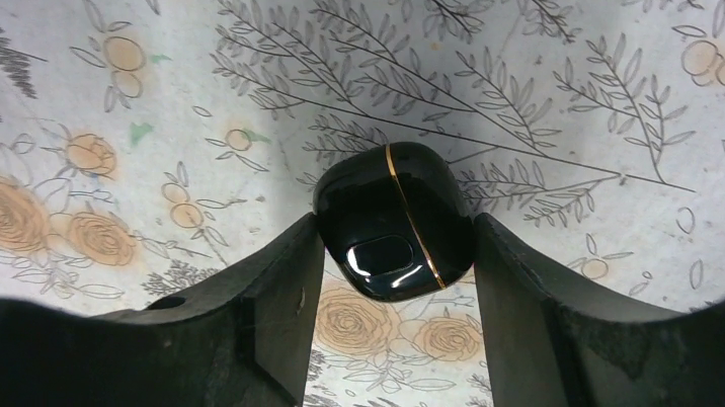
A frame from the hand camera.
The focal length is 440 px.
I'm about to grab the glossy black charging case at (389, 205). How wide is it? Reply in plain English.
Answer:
It measures about 44 mm.
